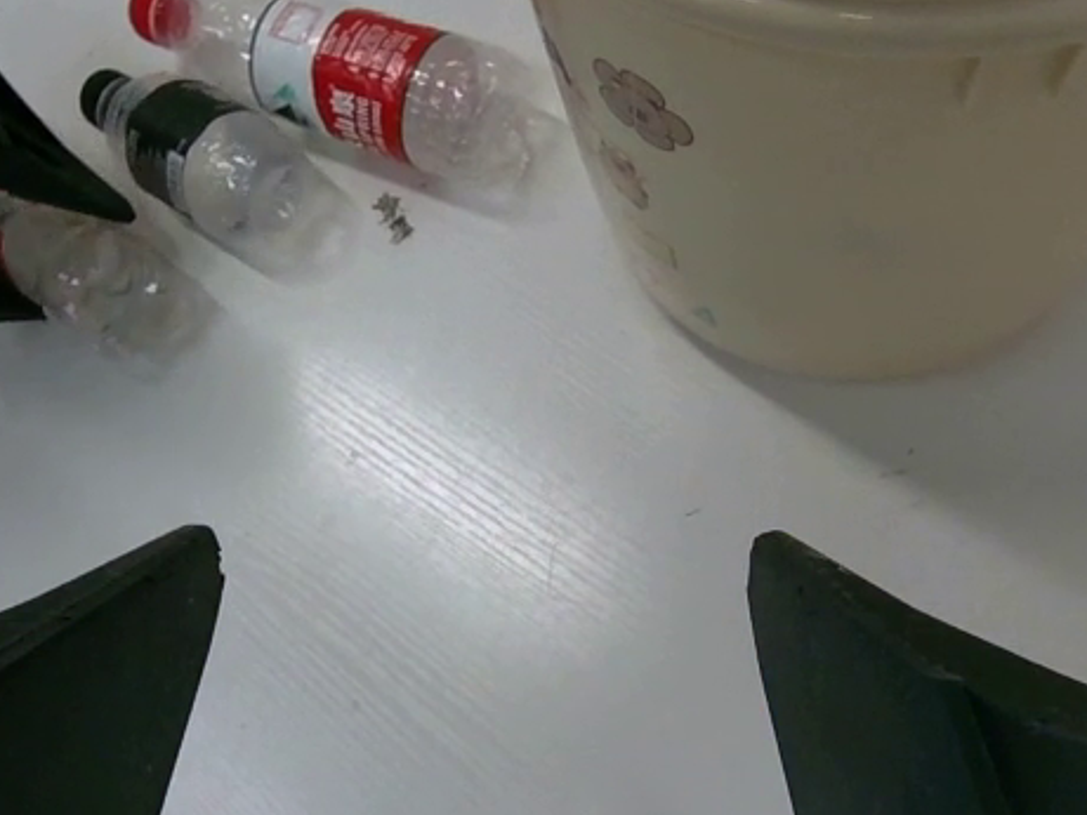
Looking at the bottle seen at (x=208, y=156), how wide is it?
Something like 5.9 cm.

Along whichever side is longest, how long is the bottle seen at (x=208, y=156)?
Around 15.3 cm, longest side.

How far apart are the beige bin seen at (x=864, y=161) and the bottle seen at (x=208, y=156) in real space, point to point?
approx 31.2 cm

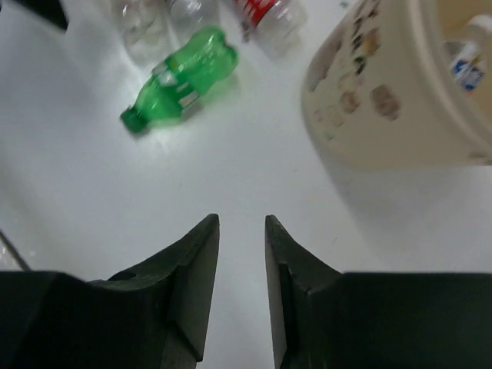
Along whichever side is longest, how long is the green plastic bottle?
Around 15.3 cm, longest side.

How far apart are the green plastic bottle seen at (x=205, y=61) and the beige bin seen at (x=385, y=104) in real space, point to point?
approx 20.3 cm

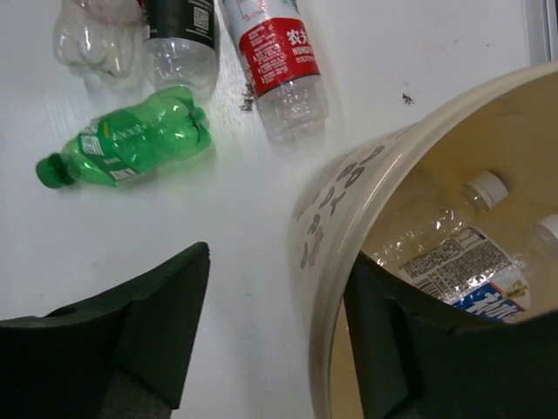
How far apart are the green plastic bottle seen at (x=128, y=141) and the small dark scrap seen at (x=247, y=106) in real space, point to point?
approx 12.1 cm

